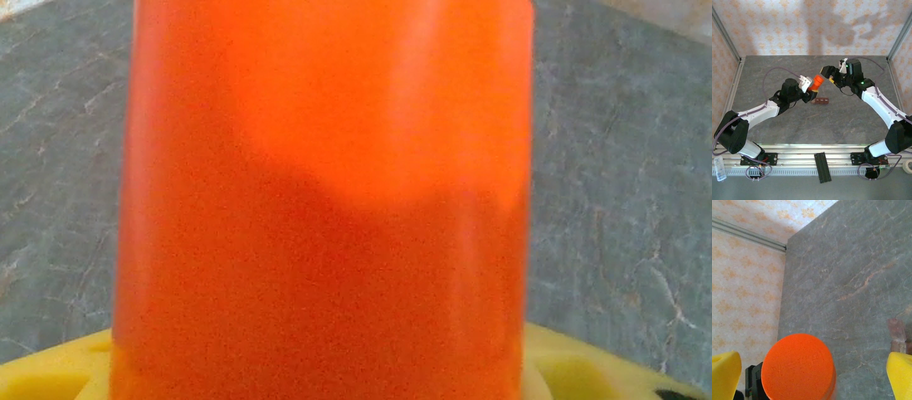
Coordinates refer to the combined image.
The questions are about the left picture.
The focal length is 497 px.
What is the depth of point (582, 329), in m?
0.287
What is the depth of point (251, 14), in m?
0.051
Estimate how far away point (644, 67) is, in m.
0.464
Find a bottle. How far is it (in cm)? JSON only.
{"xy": [322, 164], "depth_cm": 5.0}
